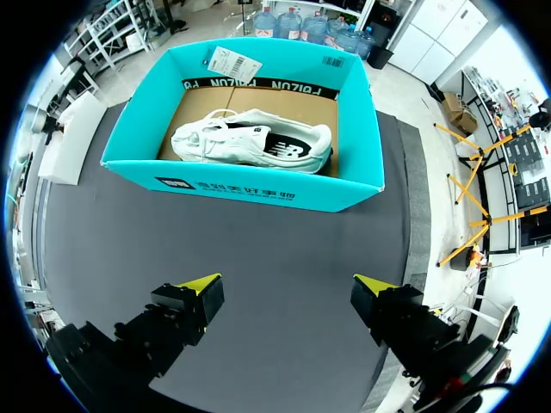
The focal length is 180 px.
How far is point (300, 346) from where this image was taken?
0.942 feet

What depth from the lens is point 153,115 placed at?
256mm

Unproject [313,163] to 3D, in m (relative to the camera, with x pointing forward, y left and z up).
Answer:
(0.252, -0.036, 0.069)

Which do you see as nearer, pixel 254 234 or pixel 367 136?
pixel 367 136

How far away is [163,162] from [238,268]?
21.6cm

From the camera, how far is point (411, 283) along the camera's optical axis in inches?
13.00

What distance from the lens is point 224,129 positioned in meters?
0.250

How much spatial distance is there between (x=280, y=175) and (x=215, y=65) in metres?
0.339

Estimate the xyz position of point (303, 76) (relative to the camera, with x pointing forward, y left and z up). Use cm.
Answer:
(30.9, -3.2, 29.2)

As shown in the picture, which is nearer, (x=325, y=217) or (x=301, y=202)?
(x=301, y=202)

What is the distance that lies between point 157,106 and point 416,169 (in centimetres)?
63.2

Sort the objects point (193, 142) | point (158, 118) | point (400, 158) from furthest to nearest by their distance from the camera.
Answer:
1. point (400, 158)
2. point (158, 118)
3. point (193, 142)

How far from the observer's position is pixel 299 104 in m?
0.360

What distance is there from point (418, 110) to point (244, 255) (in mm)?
2317

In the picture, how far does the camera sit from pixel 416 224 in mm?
353

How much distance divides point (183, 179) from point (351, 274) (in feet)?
1.079

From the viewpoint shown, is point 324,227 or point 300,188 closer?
point 300,188

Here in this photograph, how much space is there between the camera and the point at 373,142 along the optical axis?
204mm

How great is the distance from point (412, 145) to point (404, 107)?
1656 mm

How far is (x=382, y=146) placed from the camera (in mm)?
374

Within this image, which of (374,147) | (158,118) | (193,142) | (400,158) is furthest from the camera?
(400,158)

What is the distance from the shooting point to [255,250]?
1.018 ft

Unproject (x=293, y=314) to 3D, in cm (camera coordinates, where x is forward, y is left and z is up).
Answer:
(29.8, -0.9, -19.1)
